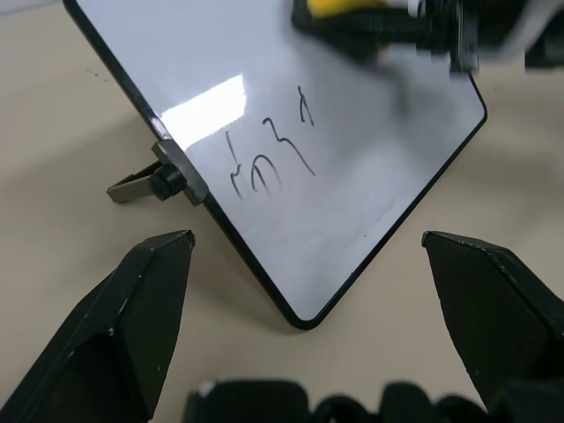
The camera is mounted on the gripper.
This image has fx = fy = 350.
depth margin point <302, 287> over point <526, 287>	0.103 metres
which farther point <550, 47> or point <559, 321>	Point <550, 47>
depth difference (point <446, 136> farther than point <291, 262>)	0.090 metres
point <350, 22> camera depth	0.196 metres
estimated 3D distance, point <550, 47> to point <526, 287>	0.192 metres
